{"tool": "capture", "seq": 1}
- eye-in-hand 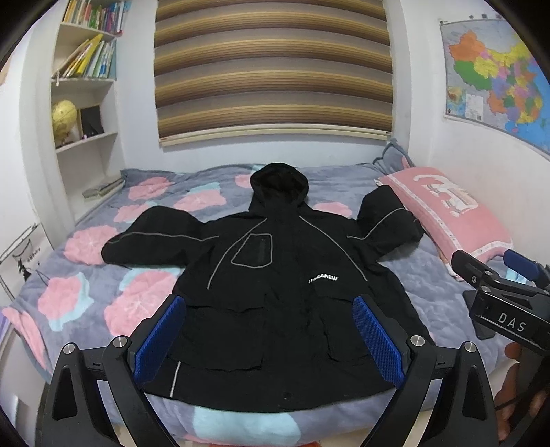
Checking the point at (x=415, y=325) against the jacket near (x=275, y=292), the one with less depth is the point at (x=415, y=325).
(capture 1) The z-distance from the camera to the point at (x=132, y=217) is 0.82 metres.
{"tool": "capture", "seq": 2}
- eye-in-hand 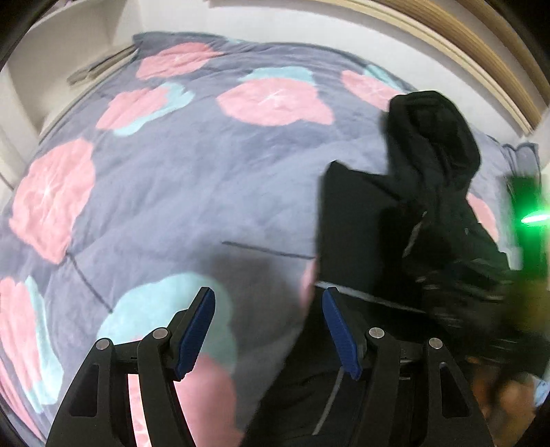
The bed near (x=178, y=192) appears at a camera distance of 0.28 metres.
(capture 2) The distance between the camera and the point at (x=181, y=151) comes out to 0.31 metres.
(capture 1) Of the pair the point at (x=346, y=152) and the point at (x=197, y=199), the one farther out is the point at (x=346, y=152).
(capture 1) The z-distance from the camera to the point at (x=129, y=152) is 1.08 metres.
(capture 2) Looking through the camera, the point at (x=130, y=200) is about 0.27 metres away.
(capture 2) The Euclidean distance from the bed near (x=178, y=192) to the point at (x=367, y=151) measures 0.33 metres.
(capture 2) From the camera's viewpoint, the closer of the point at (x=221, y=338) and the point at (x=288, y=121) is the point at (x=221, y=338).
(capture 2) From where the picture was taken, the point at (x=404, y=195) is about 0.29 metres away.
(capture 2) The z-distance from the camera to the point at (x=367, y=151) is 0.35 metres.
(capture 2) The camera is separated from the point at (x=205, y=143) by 0.32 metres.
